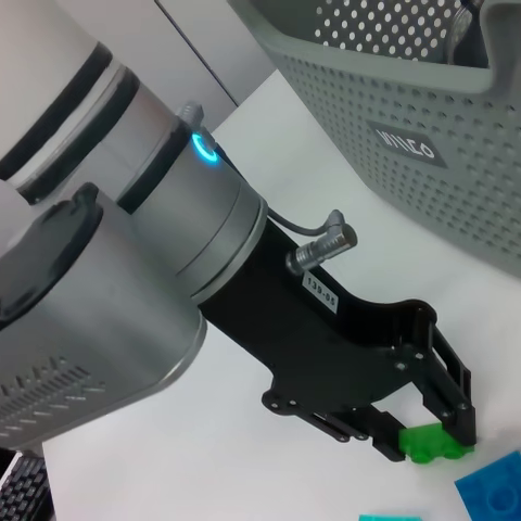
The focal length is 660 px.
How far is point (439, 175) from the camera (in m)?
0.315
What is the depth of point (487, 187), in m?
0.284
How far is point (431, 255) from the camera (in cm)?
40.5
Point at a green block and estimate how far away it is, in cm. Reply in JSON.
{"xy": [424, 444], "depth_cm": 31.0}
